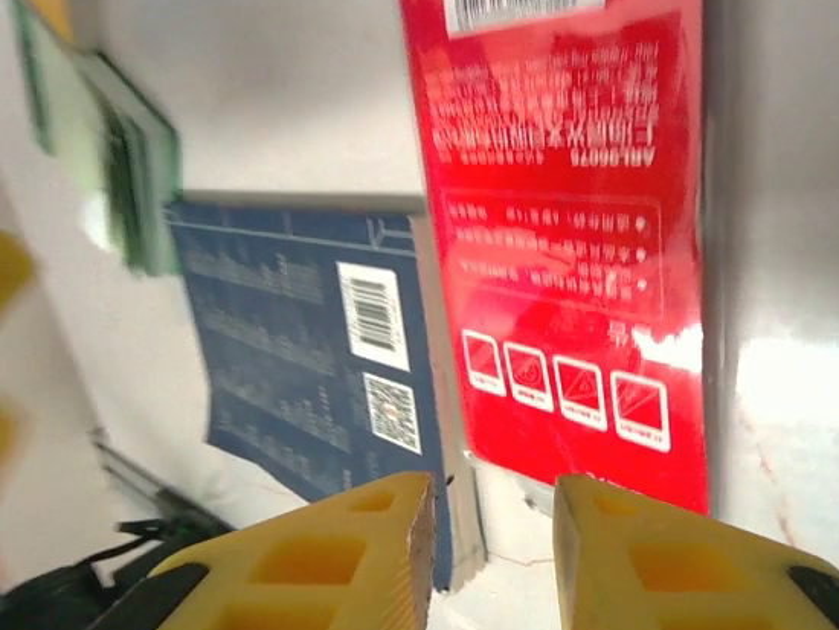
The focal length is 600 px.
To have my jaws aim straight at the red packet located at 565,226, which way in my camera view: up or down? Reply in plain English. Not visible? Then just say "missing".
Up, in the camera frame.
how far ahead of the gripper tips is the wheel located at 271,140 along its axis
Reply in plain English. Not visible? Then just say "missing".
missing
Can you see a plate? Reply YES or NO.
NO
